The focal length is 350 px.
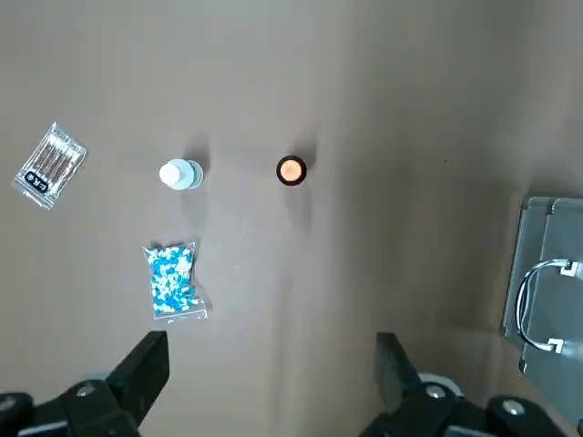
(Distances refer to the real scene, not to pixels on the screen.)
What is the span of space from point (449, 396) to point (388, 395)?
2.8 centimetres

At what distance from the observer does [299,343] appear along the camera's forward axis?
625mm

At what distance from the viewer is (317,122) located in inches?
22.82

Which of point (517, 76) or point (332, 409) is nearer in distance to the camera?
point (517, 76)

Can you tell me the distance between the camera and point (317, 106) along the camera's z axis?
1.891ft

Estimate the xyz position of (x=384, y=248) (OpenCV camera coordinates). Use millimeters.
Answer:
(156, 42, 602)

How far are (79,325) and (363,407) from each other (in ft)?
1.743

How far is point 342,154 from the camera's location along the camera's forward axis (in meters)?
0.585

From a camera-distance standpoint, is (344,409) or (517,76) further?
(344,409)

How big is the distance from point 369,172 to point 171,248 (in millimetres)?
356

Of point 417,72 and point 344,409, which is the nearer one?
point 417,72

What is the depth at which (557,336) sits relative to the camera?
0.429m

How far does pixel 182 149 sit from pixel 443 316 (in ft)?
1.740

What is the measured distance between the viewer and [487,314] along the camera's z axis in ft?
2.009

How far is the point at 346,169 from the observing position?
1.929 ft

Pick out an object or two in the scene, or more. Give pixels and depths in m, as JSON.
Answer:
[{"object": "table", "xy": [274, 91], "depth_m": 0.575}]

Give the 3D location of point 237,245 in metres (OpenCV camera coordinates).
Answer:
(-0.095, 0.037, 0.607)

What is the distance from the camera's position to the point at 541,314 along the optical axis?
1.522 feet
